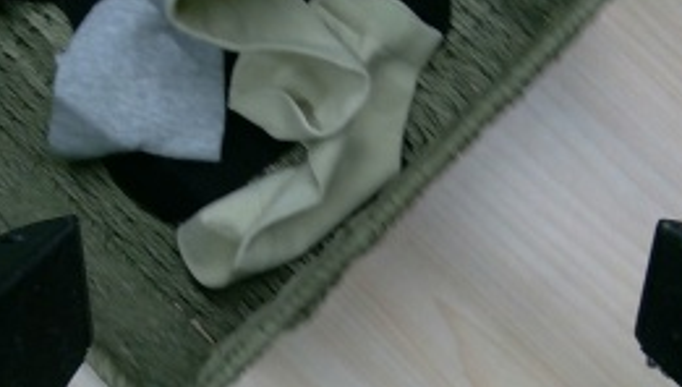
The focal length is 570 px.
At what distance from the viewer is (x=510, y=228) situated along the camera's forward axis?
0.28 metres

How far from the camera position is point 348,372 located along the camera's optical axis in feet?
0.88

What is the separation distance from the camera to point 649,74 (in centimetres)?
28.7

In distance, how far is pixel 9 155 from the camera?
24.8 cm

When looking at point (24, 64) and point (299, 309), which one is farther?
point (24, 64)

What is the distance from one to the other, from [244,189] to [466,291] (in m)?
0.12

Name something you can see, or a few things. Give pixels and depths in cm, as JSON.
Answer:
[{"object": "pale yellow sock", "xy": [309, 111], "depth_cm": 24.9}]

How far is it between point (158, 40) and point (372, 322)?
0.16 meters

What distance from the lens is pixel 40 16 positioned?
27.7cm

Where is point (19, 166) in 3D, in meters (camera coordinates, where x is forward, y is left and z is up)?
(0.252, 0.147, 0.013)

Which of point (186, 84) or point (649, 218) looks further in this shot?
point (649, 218)

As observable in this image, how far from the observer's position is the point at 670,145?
0.28 meters

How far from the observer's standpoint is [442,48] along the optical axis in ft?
0.92

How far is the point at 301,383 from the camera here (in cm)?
26.6

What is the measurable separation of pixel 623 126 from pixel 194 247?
0.21 meters

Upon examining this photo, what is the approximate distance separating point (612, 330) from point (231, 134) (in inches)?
8.00

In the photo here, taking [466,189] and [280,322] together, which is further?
[466,189]

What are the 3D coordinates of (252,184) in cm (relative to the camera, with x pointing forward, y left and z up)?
(26.6, 4.2, 0.4)
